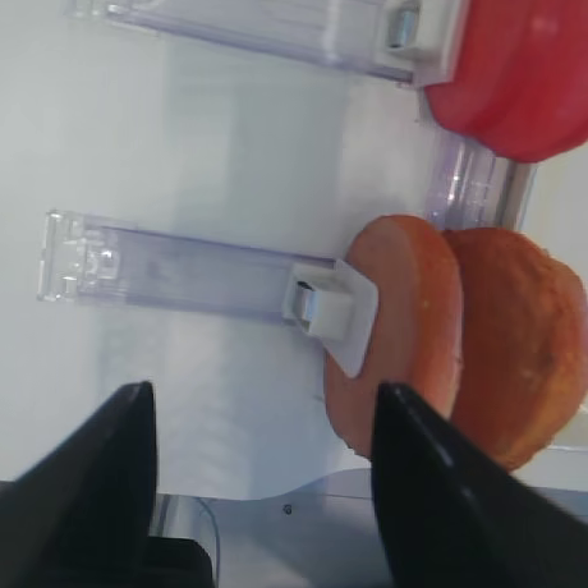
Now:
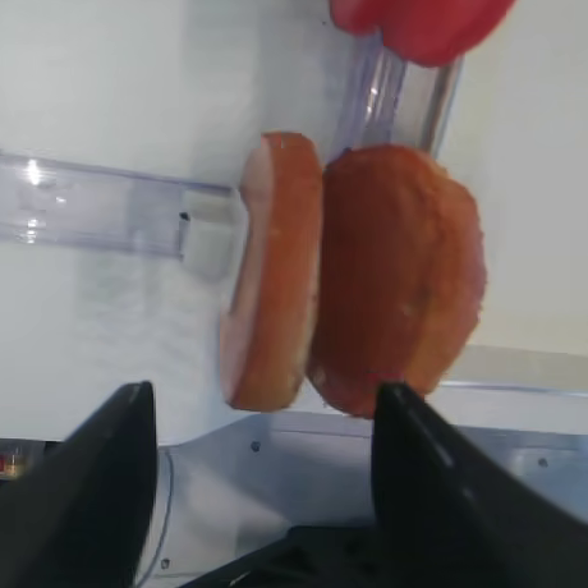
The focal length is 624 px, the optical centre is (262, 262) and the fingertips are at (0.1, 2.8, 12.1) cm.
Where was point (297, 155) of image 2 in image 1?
[429, 236]
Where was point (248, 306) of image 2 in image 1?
[395, 368]
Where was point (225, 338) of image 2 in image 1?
[353, 399]
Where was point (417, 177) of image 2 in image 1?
[528, 257]
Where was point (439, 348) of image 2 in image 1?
[560, 409]
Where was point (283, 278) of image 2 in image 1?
[435, 343]
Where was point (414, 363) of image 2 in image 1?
[538, 423]
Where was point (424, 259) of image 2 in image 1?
[545, 330]
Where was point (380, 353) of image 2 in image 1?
[500, 413]
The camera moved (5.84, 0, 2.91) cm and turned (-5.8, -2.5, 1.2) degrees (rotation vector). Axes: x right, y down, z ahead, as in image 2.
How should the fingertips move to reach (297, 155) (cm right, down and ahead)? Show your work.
Match in image 1: (429, 236)
Lens distortion: small
Without the rotation = (429, 236) rotated by (5.8, 2.5, -1.2) degrees = (459, 168)
Shift in x = 459 - 297 = 162 px
Pixels from centre = 459 - 262 = 197 px
Depth = (focal length · move right - pixels from centre · move ahead) / shift = (624 · 5.84 - 197 · 2.91) / 162 = (3644.16 - 573.27) / 162 = 3070.89 / 162 = 19.0 cm
Right of the camera = (x - centre x) · depth / focal length = (297 - 262) · 19.0 / 624 = 1.1 cm
Down from the camera = (y - centre y) · depth / focal length = (155 - 262) · 19.0 / 624 = -3.3 cm
From the fingertips = (right, down, depth) - fingertips = (1.1, -3.3, 19.0) - (0.1, 2.8, 12.1) = (1.0, -6.1, 6.9) cm
If I closed now, would that point be between the fingertips? no
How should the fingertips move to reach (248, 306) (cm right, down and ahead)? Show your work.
Match in image 1: (395, 368)
Lens distortion: small
Without the rotation = (395, 368) rotated by (5.8, 2.5, -1.2) degrees = (424, 302)
Shift in x = 424 - 248 = 176 px
Pixels from centre = 424 - 262 = 162 px
Depth = (focal length · move right - pixels from centre · move ahead) / shift = (624 · 5.84 - 162 · 2.91) / 176 = (3644.16 - 471.42) / 176 = 3172.74 / 176 = 18.0 cm
Right of the camera = (x - centre x) · depth / focal length = (248 - 262) · 18.0 / 624 = -0.4 cm
Down from the camera = (y - centre y) · depth / focal length = (306 - 262) · 18.0 / 624 = 1.3 cm
From the fingertips = (right, down, depth) - fingertips = (-0.4, 1.3, 18.0) - (0.1, 2.8, 12.1) = (-0.5, -1.5, 5.9) cm
If I closed now, would that point be between the fingertips? no
